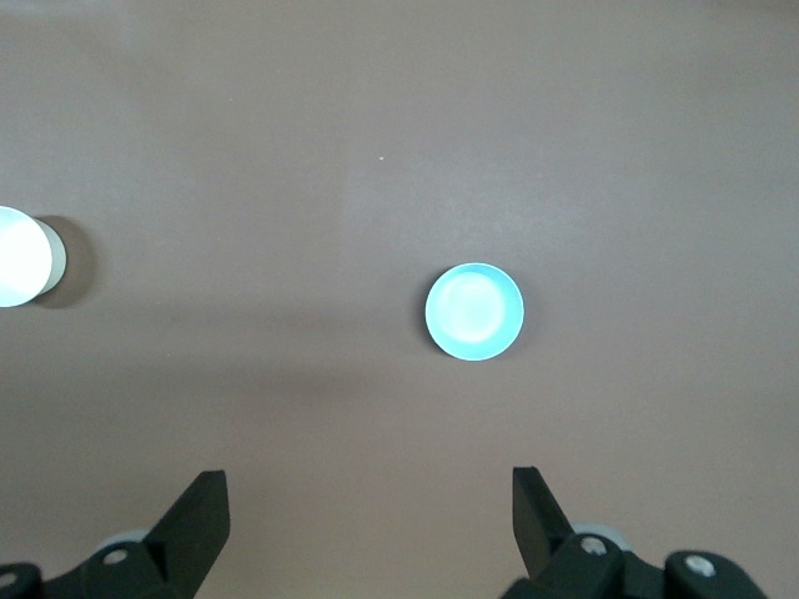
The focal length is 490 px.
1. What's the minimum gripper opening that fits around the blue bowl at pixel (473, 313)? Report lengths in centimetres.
approximately 12.2 centimetres
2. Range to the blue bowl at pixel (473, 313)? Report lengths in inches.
approximately 24.4 inches
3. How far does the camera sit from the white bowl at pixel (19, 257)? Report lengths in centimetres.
approximately 58.2 centimetres
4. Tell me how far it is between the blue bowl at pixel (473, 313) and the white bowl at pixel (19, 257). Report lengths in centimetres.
approximately 56.3 centimetres
